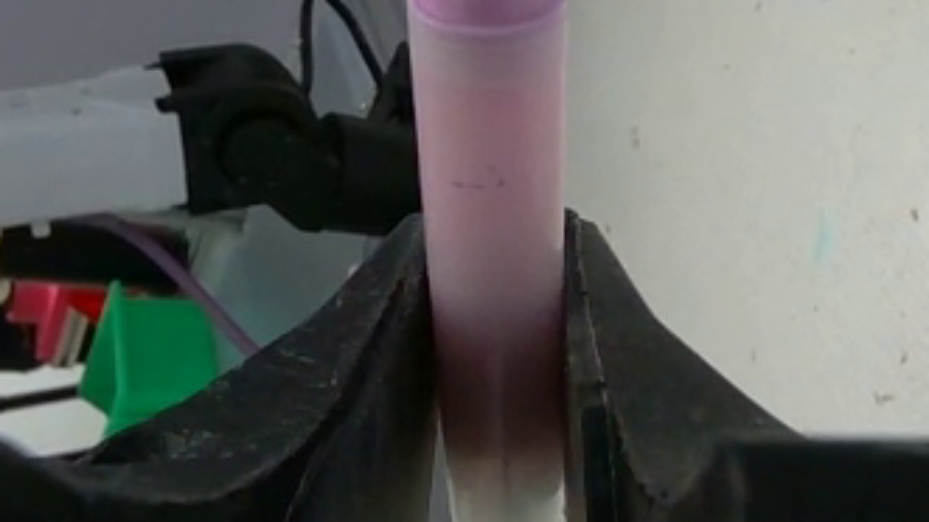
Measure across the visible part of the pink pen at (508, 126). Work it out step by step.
Real span ≈ 1.4 cm
Endpoints: (416, 131), (562, 124)
Apparent span = √((562 - 416)² + (131 - 124)²) = 146 px
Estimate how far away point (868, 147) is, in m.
0.352
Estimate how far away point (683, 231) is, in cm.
42.6
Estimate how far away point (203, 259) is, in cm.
101.4
